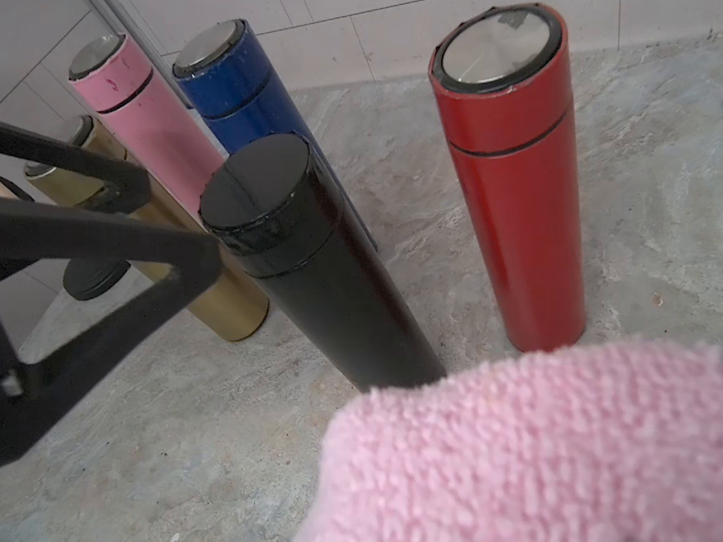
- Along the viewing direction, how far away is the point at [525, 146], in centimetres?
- 21.6 centimetres, roughly.
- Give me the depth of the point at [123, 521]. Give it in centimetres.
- 44.7 centimetres from the camera.
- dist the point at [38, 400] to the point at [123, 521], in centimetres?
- I get 38.6 centimetres.
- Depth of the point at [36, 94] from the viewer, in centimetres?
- Estimated at 78.9 centimetres.
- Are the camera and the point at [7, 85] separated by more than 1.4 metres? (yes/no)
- No.
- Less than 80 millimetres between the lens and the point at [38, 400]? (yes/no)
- No.
